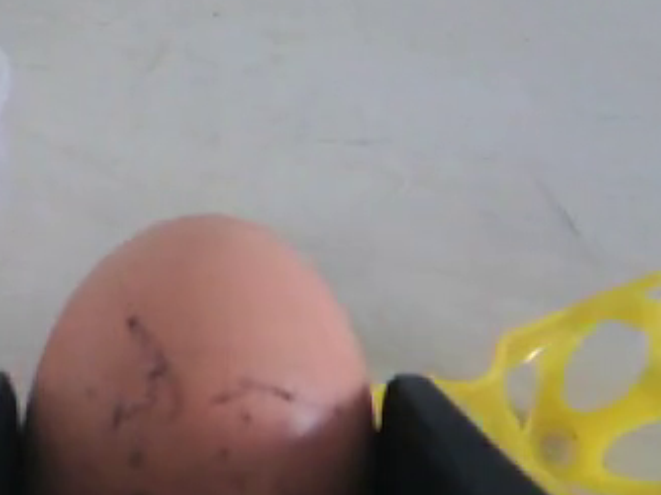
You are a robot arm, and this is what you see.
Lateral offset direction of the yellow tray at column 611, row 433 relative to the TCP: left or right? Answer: Right
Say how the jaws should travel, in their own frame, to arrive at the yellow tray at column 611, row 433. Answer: Right by 10.5 cm; down by 7.8 cm; forward by 11.4 cm
